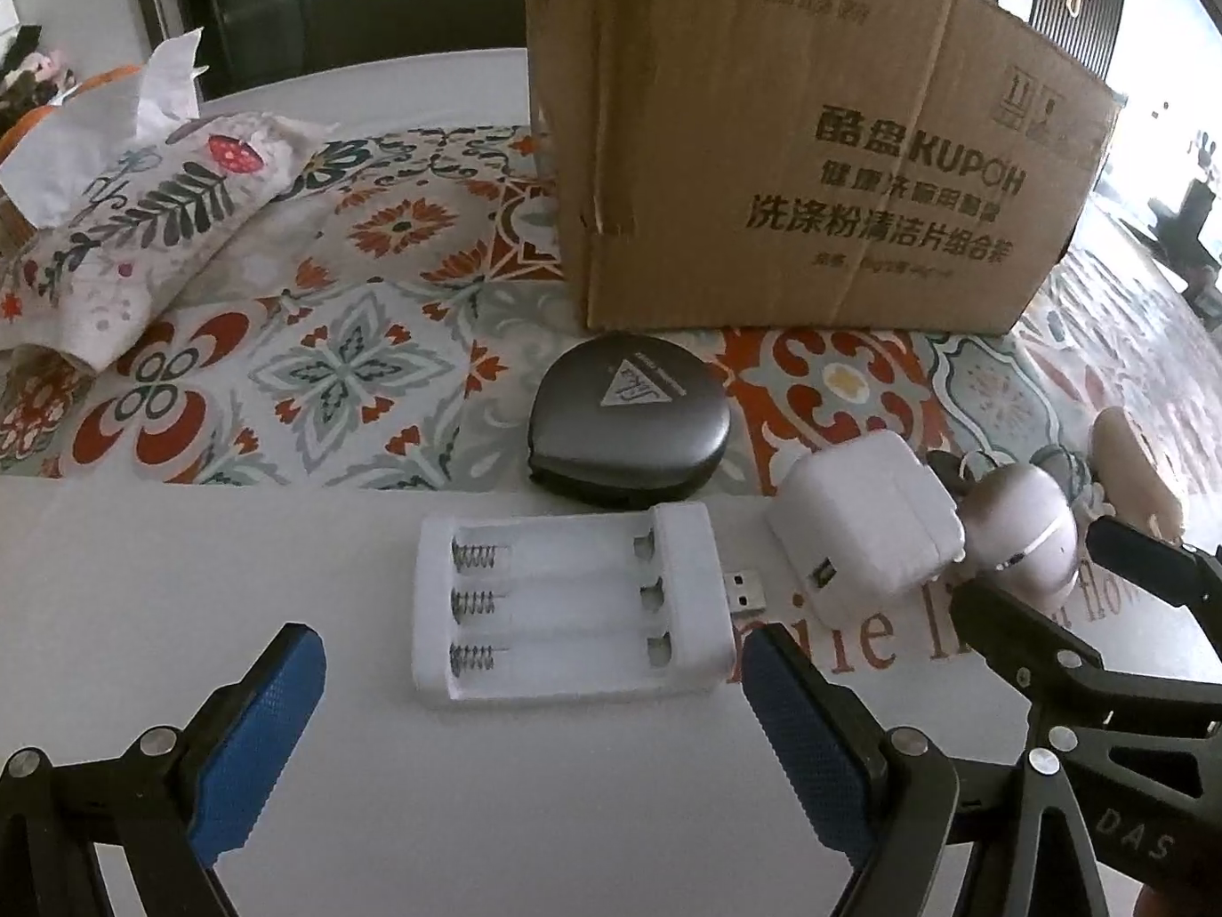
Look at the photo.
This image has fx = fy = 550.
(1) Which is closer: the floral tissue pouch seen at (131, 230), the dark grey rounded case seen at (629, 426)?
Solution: the dark grey rounded case
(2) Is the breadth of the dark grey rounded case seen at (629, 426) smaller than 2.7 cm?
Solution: no
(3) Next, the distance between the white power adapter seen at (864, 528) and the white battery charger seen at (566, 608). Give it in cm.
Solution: about 7.7 cm
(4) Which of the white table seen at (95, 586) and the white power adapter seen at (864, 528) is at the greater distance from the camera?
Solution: the white table
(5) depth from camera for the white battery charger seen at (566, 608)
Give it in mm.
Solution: about 132 mm
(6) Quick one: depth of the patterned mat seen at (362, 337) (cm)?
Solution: about 19.8 cm
